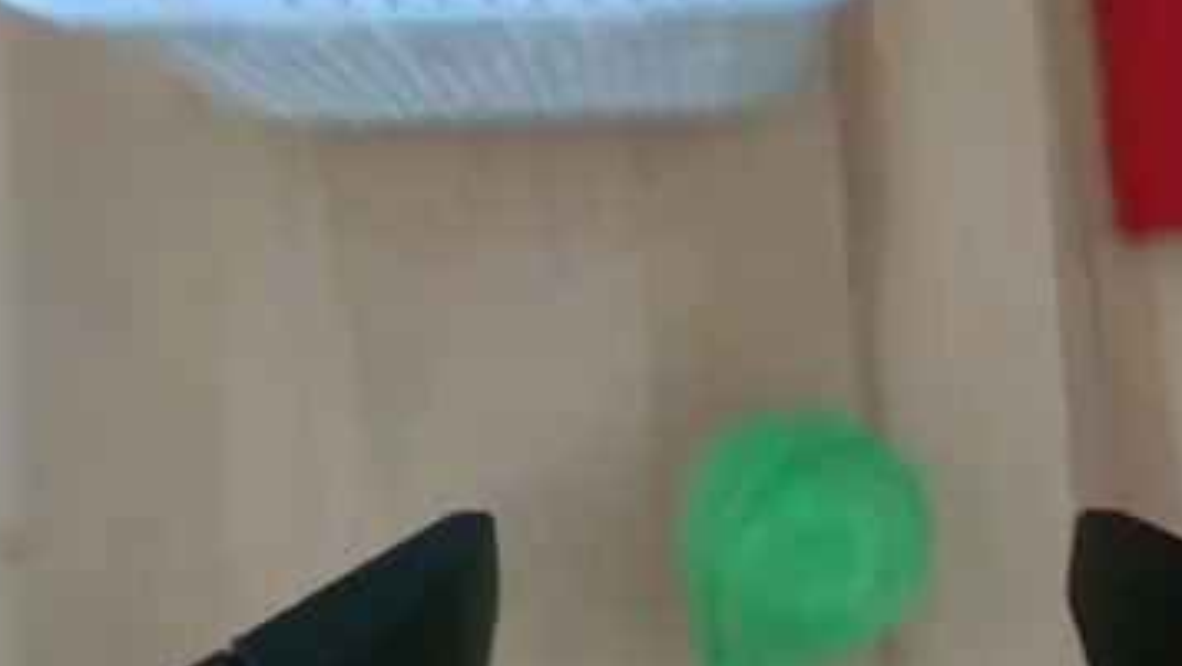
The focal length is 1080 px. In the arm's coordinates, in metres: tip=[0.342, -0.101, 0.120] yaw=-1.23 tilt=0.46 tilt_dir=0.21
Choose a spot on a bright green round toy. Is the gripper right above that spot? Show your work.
Bright green round toy: at (806, 545)
Where the gripper would land: (719, 535)
Offset right in the image ~ 0.015 m
Offset up in the image ~ -0.002 m
Image right, in the arm's axes = (cos(yaw), sin(yaw)) = (cos(-1.23), sin(-1.23)) = (0.334, -0.942)
Image up, in the arm's axes = (-sin(yaw), cos(yaw)) = (0.942, 0.334)
Move = offset right * image right + offset up * image up = 0.015 * (0.334, -0.942) + (-0.002) * (0.942, 0.334) = (0.003, -0.015) m
Target = tip + move = (0.342, -0.101) + (0.003, -0.015) = (0.345, -0.116) m
Length of the move = sqrt(0.003**2 + (-0.015)**2) = 0.015 m
Lined up (within 0.02 m)? 0.015 < 0.02, so yes
